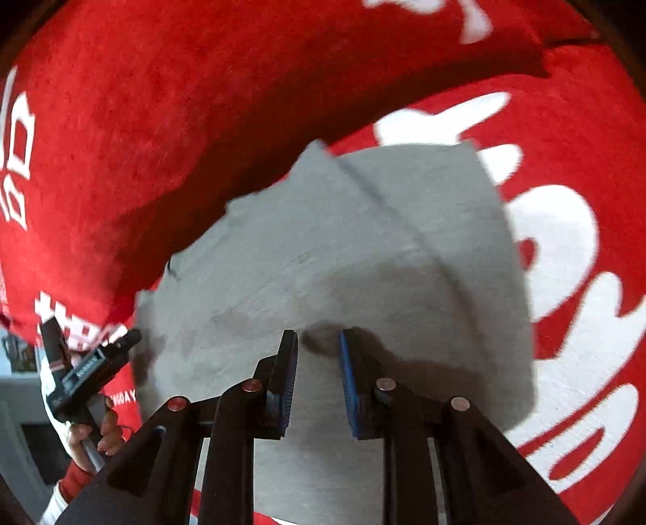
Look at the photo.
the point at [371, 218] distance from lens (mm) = 141
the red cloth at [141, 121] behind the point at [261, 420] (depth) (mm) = 40
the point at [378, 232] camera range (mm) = 137
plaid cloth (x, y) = not in this picture
